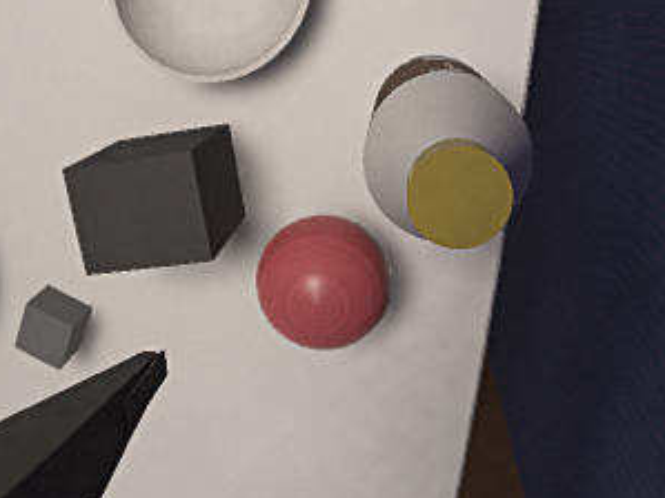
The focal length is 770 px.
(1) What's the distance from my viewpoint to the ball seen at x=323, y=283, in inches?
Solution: about 14 inches
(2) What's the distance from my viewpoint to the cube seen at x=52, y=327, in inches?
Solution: about 16 inches
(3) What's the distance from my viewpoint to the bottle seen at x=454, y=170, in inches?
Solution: about 8 inches
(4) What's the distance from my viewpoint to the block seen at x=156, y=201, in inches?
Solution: about 13 inches
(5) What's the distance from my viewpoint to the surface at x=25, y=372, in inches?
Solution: about 18 inches
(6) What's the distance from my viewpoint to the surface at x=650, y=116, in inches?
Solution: about 16 inches
